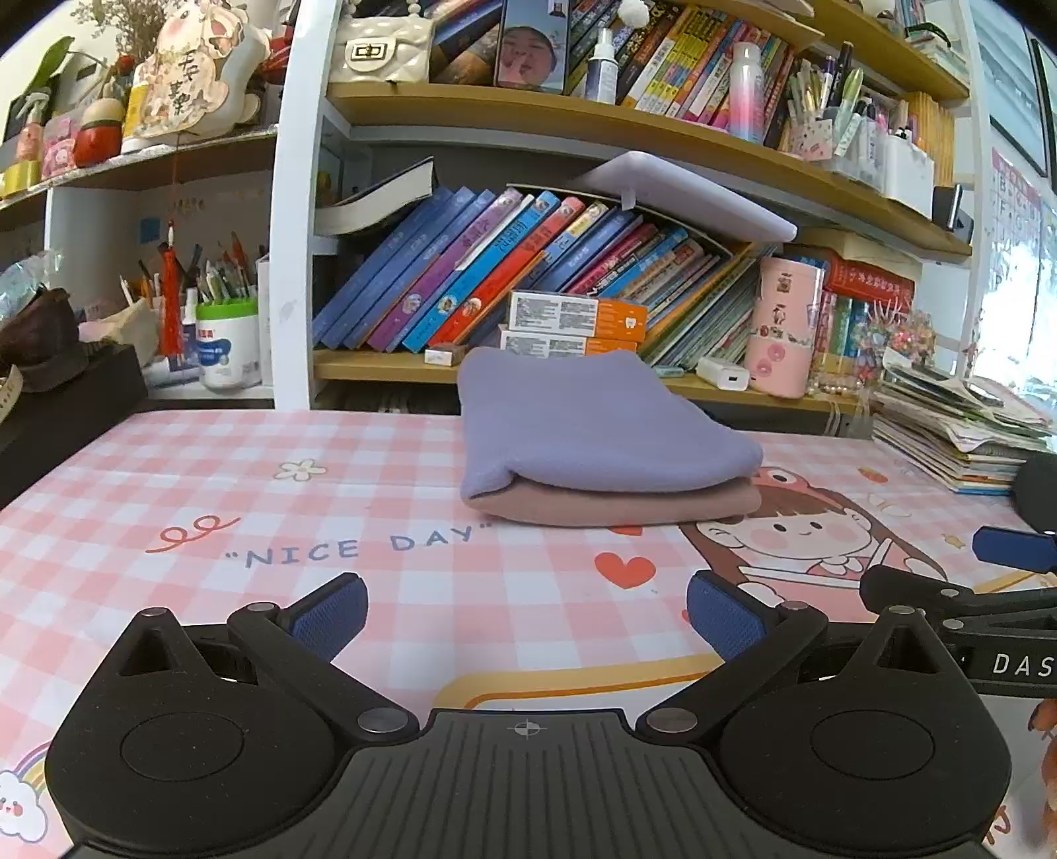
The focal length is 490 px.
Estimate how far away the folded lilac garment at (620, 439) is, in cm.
32.2
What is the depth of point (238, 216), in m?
0.610
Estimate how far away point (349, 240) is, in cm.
50.9
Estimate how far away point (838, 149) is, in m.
0.422
